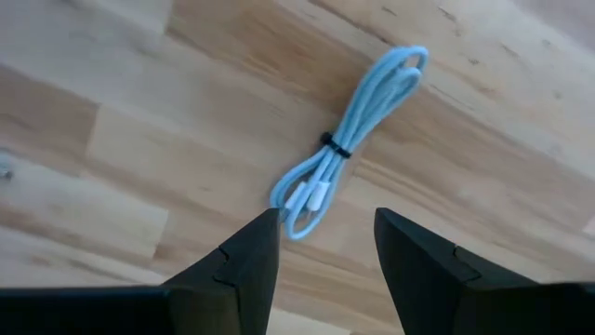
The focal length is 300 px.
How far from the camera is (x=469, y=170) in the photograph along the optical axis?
184 millimetres

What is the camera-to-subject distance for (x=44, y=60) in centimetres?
14.3

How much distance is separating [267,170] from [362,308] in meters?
0.121

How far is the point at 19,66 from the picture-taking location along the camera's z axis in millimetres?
143

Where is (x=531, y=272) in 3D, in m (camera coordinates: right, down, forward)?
(0.164, 0.076, 0.216)

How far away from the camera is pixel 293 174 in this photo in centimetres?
16.7

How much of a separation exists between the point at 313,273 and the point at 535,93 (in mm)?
171

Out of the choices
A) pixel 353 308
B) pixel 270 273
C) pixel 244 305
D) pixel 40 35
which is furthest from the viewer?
pixel 353 308

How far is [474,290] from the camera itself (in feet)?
0.178

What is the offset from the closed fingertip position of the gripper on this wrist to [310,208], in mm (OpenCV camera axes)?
(-7, 5, 63)

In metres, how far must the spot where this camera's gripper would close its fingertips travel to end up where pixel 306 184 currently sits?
0.057

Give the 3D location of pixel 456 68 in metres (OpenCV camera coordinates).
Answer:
(0.083, -0.054, 0.164)

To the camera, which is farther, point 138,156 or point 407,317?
point 138,156

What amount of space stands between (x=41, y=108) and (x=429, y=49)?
0.664ft

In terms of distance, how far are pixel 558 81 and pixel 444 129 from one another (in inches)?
2.77

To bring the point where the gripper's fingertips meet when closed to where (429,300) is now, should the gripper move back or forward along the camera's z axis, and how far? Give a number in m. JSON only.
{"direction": "back", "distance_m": 0.040}

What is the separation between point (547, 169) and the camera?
190mm

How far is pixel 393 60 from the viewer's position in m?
0.141

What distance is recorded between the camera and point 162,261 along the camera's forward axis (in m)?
0.184

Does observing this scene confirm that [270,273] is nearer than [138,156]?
Yes

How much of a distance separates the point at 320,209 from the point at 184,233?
8.2 cm

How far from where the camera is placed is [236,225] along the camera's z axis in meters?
0.181

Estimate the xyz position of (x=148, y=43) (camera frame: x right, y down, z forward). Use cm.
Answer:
(-7.6, -6.1, 14.6)

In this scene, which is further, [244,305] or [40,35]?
[40,35]

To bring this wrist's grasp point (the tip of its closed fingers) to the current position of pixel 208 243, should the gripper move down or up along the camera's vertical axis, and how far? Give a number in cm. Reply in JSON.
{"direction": "down", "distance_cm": 2.8}

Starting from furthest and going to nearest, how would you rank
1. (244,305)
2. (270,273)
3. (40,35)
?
(40,35), (270,273), (244,305)

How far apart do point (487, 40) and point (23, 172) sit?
0.259m
